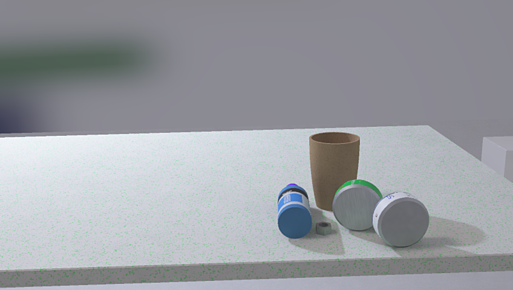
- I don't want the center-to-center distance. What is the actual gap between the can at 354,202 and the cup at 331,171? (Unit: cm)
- approx. 4.6 centimetres
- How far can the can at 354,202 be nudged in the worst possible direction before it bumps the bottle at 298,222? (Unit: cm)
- approx. 3.8 centimetres
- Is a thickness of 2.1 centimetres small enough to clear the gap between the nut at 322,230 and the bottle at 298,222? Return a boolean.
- false
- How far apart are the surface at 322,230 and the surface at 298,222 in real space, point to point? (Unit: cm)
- approx. 4.8 centimetres
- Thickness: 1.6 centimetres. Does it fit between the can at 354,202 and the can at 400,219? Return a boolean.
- true
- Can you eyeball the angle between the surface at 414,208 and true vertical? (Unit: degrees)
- approx. 0 degrees
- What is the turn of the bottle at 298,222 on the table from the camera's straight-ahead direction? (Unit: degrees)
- approx. 3 degrees
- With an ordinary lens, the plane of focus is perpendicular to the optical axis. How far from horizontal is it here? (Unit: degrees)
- approx. 75 degrees
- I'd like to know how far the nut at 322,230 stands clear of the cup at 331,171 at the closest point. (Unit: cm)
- approx. 8.1 centimetres
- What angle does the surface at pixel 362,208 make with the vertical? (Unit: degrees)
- approx. 0 degrees
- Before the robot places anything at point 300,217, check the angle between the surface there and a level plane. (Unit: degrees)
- approx. 90 degrees
